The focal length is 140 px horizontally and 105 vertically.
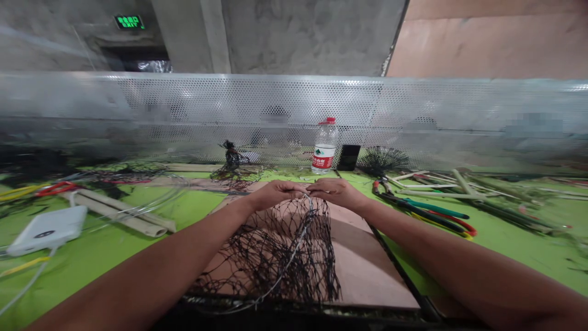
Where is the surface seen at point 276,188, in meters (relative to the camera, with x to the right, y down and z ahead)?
(-0.037, 0.065, 0.323)

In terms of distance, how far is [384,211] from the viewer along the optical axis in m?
0.282

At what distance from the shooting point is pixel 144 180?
59.5 cm

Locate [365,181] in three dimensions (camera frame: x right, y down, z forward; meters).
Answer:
(0.307, 0.089, 0.607)

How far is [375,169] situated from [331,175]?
0.654 ft

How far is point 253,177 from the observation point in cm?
62.6

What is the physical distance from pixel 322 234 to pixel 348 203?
0.112 metres

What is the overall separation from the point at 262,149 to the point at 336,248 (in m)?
1.000

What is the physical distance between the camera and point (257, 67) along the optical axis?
1938mm

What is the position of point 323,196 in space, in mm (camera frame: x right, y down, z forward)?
(70, 88, 320)

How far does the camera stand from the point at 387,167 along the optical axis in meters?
0.707

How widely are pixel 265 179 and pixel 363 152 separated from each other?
1.605 feet

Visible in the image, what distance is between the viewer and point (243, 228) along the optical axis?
0.327 meters

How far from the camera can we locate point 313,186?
12.39 inches

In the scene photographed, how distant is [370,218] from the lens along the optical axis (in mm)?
294

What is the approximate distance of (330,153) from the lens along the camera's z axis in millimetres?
621

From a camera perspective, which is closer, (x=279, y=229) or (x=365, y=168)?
(x=279, y=229)

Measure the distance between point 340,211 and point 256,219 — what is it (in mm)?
235

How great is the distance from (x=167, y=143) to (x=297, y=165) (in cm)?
106.7
